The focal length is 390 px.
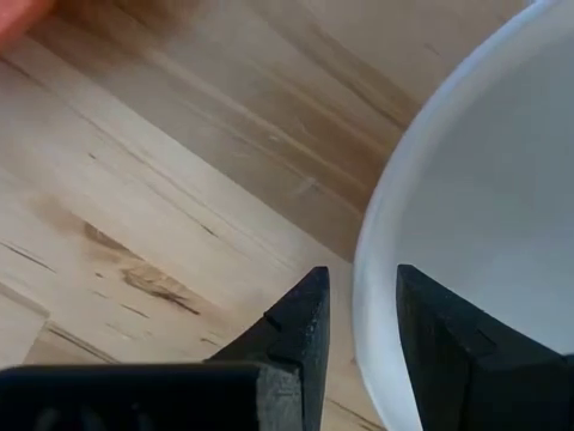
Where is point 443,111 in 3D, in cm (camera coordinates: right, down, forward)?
(4.4, -2.9, 10.6)

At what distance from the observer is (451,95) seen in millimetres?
104

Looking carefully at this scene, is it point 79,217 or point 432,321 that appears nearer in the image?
point 432,321

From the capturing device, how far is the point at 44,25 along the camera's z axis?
12.0 cm

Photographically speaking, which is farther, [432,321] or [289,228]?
[289,228]

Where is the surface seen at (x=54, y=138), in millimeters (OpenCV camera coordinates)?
(-74, -25, 132)

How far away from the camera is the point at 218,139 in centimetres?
12.3

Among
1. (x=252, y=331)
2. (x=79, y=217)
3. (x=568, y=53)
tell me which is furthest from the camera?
(x=79, y=217)

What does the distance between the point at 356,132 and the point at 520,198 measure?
0.054 metres

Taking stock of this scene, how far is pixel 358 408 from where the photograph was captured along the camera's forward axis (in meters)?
0.149

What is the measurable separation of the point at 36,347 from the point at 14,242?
1.83 inches

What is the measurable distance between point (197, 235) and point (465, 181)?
0.291 feet

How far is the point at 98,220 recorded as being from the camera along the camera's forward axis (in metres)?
0.140

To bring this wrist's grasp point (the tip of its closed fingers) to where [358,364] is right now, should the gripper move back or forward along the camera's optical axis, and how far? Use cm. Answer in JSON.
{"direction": "forward", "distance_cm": 3.1}

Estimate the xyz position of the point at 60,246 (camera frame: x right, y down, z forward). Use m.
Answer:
(-0.080, 0.011, 0.146)

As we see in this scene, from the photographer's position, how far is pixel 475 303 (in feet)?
0.408

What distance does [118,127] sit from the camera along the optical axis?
0.127 meters

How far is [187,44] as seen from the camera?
115mm

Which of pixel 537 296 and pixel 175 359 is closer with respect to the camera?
pixel 537 296

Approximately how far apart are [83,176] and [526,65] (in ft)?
0.460

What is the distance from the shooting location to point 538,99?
101 mm

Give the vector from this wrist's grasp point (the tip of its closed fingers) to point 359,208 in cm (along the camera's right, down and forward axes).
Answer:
(0.1, -2.1, 1.5)

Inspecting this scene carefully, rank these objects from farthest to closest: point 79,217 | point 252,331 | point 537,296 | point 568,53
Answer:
point 79,217 → point 537,296 → point 568,53 → point 252,331

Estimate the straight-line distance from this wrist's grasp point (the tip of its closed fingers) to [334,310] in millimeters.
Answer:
33

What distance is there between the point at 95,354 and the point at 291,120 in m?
0.123

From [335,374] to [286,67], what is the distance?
11.0 cm

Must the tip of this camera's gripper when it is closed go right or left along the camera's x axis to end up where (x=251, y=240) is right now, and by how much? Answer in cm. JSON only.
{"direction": "left", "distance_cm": 3.4}
